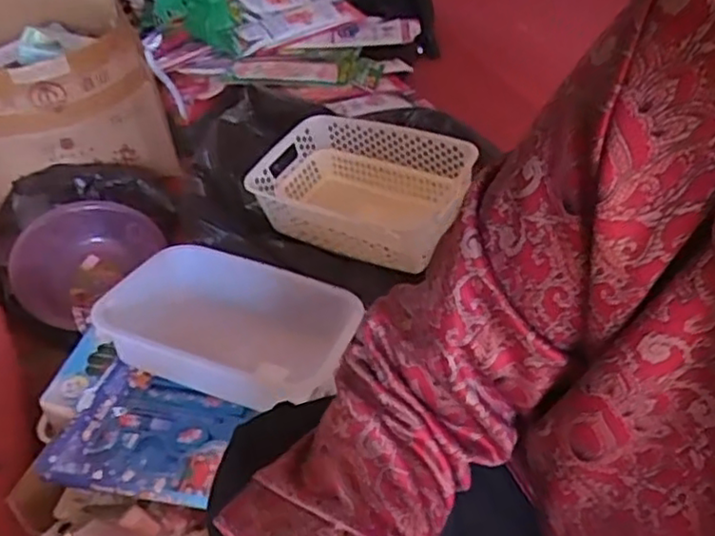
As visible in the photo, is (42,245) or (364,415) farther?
(42,245)

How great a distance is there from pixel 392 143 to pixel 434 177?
88 millimetres

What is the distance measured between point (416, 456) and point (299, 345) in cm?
53.4

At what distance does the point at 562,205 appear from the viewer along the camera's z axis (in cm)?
24.7

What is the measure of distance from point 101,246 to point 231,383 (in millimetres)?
537

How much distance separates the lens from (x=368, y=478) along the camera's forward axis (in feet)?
0.973

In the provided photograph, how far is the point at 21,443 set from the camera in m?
0.833

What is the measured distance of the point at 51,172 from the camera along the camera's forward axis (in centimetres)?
122.3

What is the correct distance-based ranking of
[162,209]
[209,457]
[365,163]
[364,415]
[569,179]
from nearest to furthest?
1. [569,179]
2. [364,415]
3. [209,457]
4. [365,163]
5. [162,209]

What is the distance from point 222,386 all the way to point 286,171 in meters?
0.392

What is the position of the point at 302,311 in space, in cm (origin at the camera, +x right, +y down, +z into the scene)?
(-7.1, 5.6, 86.0)

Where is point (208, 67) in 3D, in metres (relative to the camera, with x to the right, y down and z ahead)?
(-0.349, -0.469, 1.545)

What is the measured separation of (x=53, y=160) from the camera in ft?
3.984

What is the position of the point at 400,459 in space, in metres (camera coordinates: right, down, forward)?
(0.020, 0.088, 0.303)

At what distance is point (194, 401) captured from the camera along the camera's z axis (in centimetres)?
78.5

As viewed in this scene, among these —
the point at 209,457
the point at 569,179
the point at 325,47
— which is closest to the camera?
the point at 569,179

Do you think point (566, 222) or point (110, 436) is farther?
point (110, 436)

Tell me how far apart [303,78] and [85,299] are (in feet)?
2.183

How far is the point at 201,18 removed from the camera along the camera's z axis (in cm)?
162.8

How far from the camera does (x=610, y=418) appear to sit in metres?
0.247

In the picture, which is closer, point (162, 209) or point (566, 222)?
point (566, 222)

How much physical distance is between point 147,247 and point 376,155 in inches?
17.69

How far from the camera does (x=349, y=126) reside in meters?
1.033
